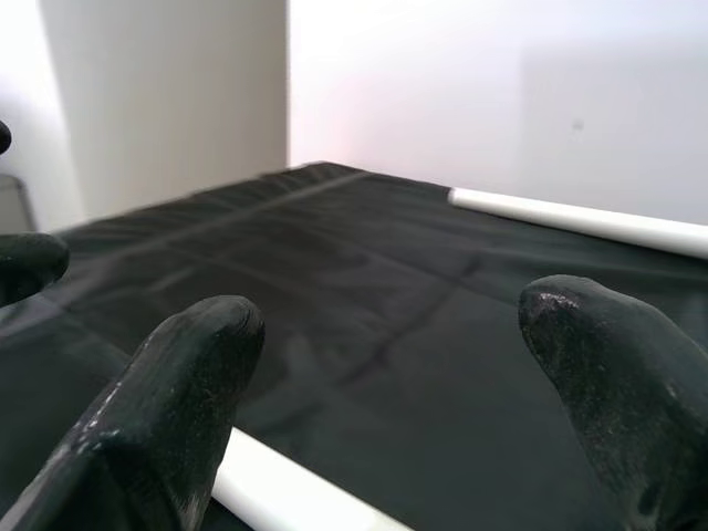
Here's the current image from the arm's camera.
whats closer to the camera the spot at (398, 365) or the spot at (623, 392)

the spot at (623, 392)

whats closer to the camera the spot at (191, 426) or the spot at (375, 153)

the spot at (191, 426)

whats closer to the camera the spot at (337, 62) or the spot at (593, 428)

the spot at (593, 428)

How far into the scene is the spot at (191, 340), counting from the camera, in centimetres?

7.4 centimetres

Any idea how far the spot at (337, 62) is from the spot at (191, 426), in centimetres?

83.4 centimetres

